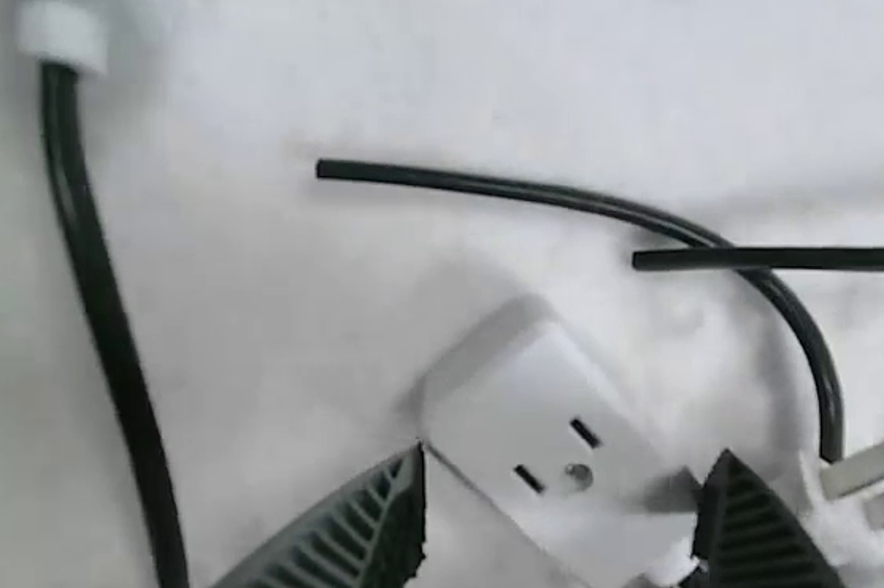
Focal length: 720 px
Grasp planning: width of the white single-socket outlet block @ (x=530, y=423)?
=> 2.9 centimetres wide.
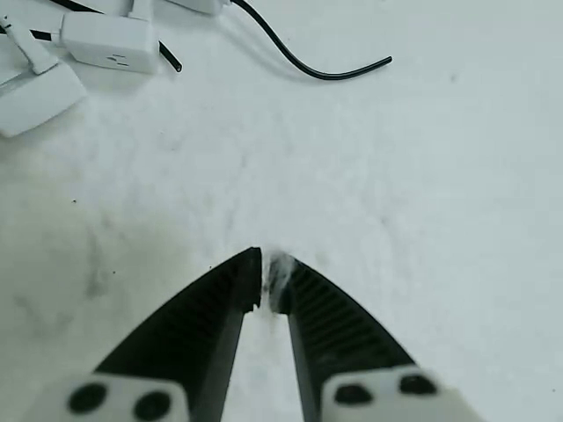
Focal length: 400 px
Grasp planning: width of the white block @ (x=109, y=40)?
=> 3.2 centimetres wide.
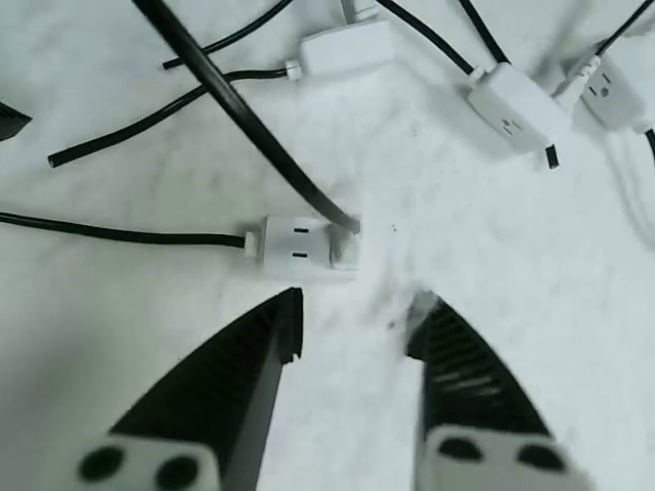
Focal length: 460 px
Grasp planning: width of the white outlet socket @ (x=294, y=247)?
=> 3.2 centimetres wide.
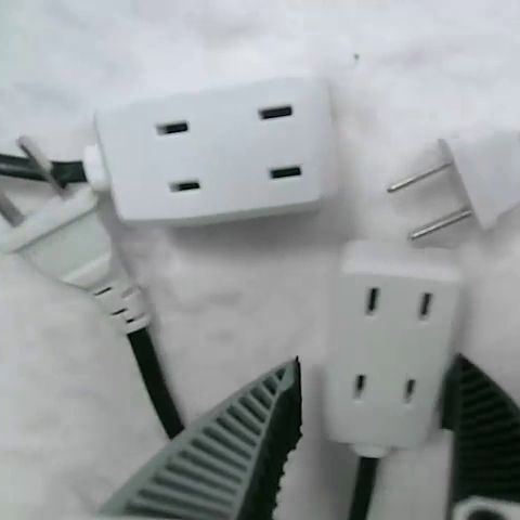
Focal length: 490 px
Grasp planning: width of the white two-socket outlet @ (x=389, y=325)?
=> 3.1 centimetres wide.
